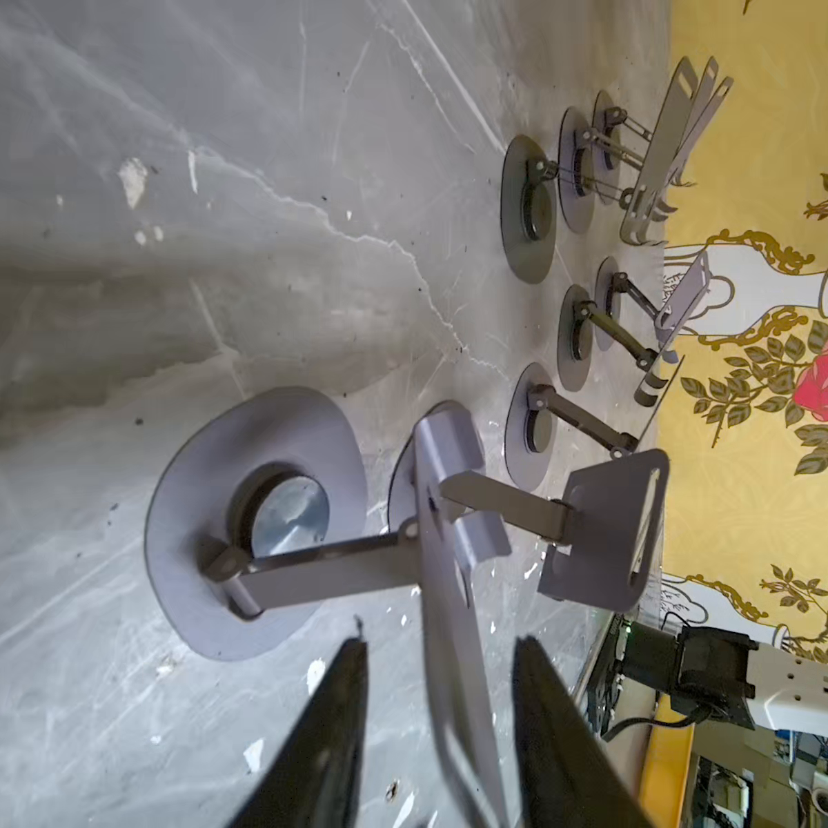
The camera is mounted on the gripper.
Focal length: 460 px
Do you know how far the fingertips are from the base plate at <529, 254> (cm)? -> 25.7 cm
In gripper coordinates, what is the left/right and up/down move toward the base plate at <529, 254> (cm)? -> 6.3 cm right and 3.2 cm up
